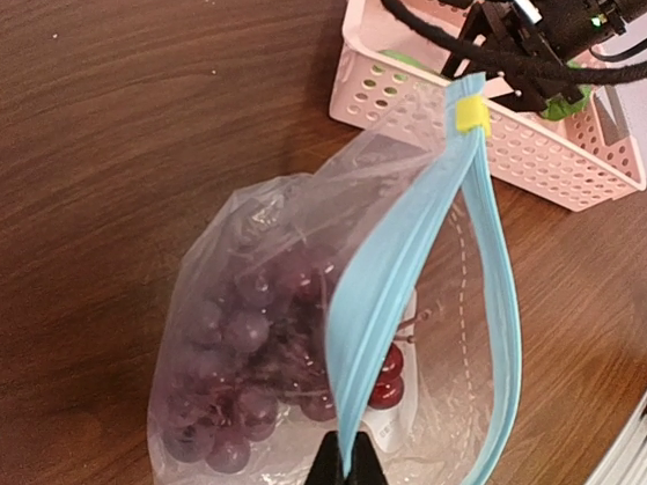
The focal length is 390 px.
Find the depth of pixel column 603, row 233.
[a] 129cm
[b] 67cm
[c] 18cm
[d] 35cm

d

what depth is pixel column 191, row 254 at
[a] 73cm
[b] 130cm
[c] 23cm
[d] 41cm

c

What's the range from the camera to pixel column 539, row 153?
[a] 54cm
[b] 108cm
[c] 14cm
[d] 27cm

d

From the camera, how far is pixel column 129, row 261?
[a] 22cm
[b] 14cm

a

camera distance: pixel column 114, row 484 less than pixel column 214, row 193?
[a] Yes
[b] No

a

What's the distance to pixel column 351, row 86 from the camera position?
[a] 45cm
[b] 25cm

b

